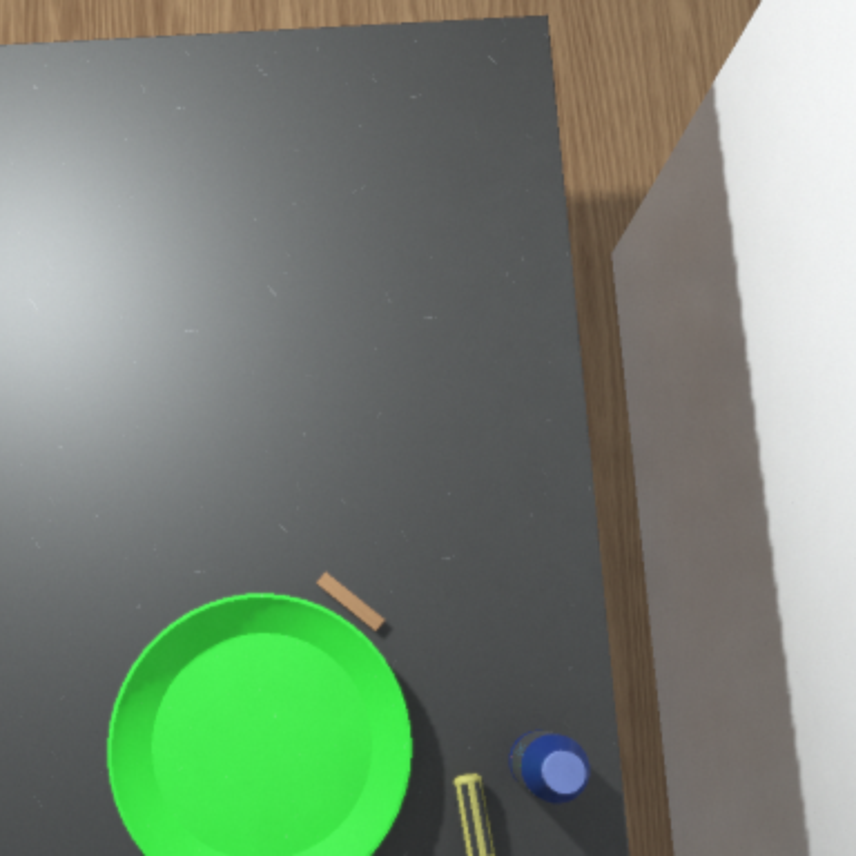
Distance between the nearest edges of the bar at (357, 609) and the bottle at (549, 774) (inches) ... 5.9
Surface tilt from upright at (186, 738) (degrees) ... 90
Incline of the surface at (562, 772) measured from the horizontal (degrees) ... 0
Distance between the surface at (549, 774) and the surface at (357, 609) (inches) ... 8.9
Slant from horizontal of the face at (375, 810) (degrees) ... 44
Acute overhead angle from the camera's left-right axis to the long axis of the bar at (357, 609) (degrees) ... 38
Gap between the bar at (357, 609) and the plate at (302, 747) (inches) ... 0.9
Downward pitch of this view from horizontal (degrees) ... 78
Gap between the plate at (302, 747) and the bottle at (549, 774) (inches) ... 3.3
